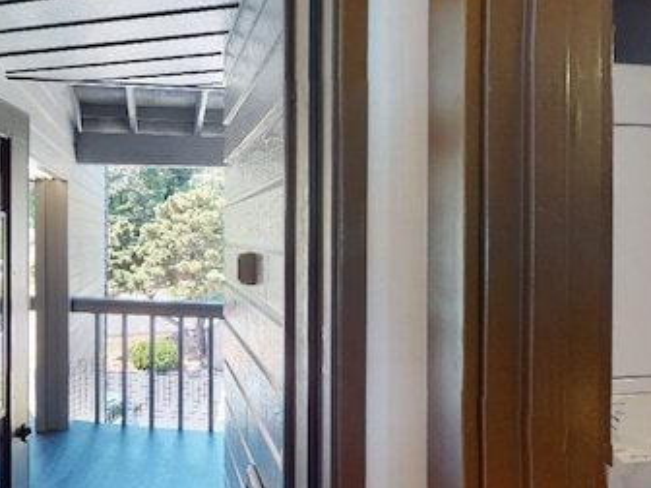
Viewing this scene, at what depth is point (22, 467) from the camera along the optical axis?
1.79m

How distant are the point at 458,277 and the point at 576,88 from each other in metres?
0.21

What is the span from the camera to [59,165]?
11.4 feet

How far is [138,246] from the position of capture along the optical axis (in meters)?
8.49

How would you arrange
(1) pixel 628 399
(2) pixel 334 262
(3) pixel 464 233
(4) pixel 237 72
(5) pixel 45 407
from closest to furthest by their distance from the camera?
(3) pixel 464 233 < (2) pixel 334 262 < (1) pixel 628 399 < (4) pixel 237 72 < (5) pixel 45 407

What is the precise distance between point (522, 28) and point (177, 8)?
1222 mm

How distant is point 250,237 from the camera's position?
120 cm

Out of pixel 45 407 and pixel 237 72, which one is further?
pixel 45 407

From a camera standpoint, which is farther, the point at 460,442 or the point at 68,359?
the point at 68,359

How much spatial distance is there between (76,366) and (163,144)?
2.14m

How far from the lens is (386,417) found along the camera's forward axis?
2.06 ft

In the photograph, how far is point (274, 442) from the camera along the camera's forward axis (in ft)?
3.12

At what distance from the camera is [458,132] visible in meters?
0.54

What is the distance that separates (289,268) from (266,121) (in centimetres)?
39

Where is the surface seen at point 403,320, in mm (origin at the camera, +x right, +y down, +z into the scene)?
(82, 88, 613)

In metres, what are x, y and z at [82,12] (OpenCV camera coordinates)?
(-0.78, -0.74, 1.45)

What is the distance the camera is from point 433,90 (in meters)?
0.58

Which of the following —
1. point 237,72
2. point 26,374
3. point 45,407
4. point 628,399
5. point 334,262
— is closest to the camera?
point 334,262

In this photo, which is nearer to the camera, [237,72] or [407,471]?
[407,471]

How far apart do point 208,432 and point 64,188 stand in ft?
7.40

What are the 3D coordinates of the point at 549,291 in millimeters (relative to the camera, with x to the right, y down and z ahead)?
(204, 45, 543)

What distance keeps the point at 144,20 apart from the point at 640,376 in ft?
5.18

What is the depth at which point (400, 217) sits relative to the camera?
62cm
